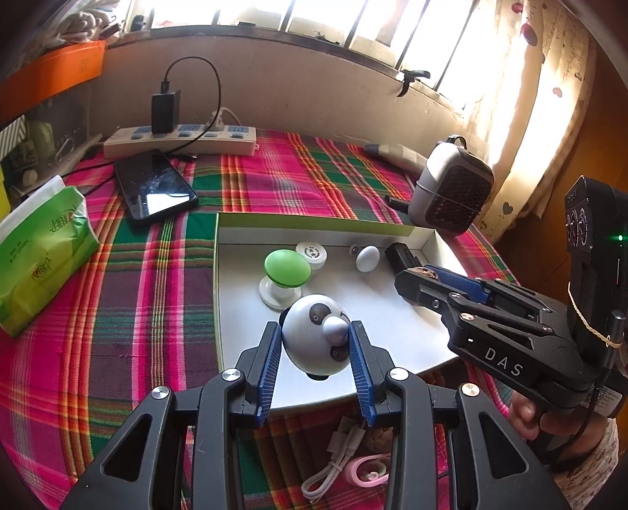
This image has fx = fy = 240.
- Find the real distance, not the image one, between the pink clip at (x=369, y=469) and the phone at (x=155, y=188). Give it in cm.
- 31.1 centimetres
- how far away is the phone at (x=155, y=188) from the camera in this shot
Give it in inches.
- 8.4 inches
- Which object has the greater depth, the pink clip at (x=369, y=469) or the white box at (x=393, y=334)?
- the white box
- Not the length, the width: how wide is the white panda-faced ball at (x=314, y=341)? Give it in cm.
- 3.6 centimetres
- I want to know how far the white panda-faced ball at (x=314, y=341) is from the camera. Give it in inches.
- 4.5 inches
